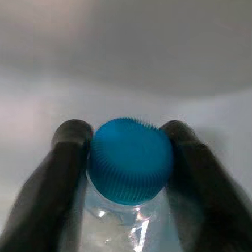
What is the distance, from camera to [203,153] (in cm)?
7.6

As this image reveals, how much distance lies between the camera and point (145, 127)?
0.09 meters

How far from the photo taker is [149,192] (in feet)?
0.25

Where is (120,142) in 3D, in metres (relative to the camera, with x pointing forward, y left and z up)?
(0.080, 0.002, -0.006)

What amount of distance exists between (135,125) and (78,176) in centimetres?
3.1

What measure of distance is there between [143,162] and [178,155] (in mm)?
12

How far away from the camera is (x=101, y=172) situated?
3.07 inches

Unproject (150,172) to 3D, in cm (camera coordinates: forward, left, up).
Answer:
(7.7, -0.8, -1.5)

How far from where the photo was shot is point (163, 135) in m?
0.09

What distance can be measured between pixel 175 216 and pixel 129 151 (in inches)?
1.03

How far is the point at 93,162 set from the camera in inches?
3.16

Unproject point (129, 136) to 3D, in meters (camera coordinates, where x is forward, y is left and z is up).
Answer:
(0.082, -0.001, -0.004)

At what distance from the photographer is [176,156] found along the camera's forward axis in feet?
0.26

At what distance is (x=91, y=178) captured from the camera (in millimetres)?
86

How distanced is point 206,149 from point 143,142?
2.1 centimetres

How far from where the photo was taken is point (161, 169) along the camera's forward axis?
0.257 ft
